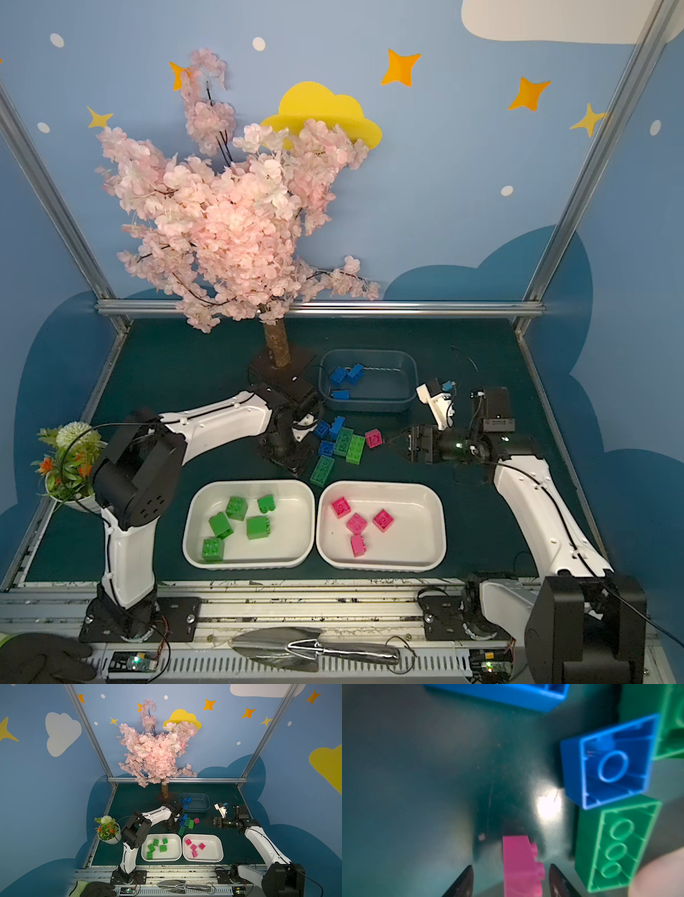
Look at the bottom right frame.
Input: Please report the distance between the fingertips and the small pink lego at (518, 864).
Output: 1.1 in
